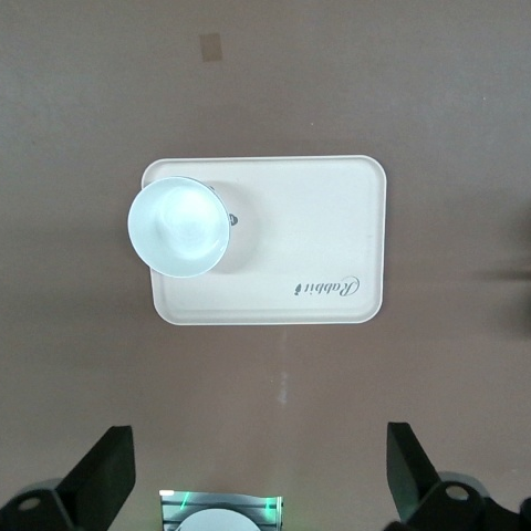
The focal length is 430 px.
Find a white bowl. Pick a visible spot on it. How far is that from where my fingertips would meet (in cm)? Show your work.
Where the fingertips would meet: at (263, 432), depth: about 16.4 cm
White bowl: at (179, 218), depth: about 53.9 cm
Forward = object depth - fingertip depth = 53.9 - 16.4 = 37.5 cm
Right of the fingertips: about -12.8 cm
Down from the fingertips: about -12.7 cm
Total distance = sqrt(forward^2 + right^2 + down^2) = sqrt(37.5^2 + (-12.8)^2 + (-12.7)^2) = 41.6 cm
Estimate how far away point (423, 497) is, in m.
0.111
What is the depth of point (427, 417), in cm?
62.8
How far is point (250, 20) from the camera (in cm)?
49.5
